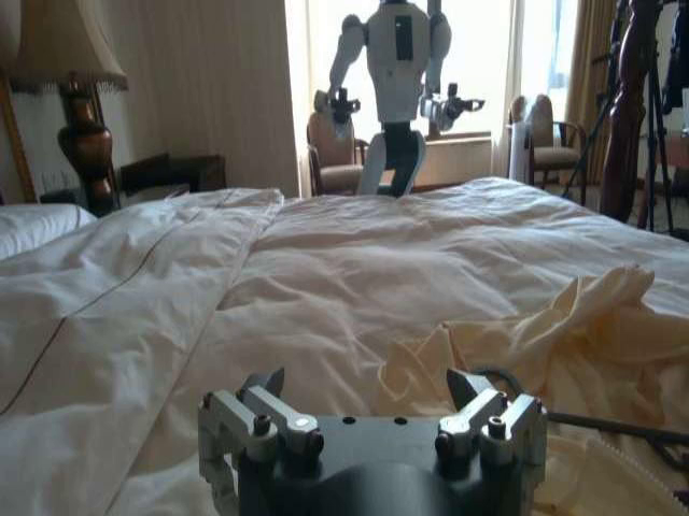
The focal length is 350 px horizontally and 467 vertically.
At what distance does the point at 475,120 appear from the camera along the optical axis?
4.411 metres

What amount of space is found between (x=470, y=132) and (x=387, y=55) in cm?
325.1

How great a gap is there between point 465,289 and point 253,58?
290.8cm

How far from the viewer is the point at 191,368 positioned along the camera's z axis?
51.1 centimetres

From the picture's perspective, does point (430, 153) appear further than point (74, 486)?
Yes

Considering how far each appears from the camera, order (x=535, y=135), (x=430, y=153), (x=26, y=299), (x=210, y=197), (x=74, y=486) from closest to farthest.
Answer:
(x=74, y=486) → (x=26, y=299) → (x=210, y=197) → (x=535, y=135) → (x=430, y=153)

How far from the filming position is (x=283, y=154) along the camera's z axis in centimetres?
316.6

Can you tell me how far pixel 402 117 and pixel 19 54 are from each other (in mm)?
1668

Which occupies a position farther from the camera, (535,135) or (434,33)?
(535,135)

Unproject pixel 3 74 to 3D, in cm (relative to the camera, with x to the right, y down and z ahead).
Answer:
(-147.3, -59.6, 148.5)

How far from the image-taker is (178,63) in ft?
9.611

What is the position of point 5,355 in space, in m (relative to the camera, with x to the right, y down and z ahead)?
(-0.463, 0.095, 0.467)

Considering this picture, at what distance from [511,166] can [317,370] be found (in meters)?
3.405

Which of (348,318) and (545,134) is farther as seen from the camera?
(545,134)

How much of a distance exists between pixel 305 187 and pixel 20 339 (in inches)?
119.32

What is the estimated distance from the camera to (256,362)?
50.8 cm

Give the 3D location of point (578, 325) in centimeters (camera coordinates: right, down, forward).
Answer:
(30.9, 6.5, 47.2)

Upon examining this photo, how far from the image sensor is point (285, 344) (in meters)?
0.533

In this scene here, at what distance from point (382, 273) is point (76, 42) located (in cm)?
164.8

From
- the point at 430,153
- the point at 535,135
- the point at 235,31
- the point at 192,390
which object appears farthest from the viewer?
the point at 430,153

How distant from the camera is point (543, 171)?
3628mm

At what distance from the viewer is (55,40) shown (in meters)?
1.486

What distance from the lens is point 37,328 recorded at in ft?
1.634
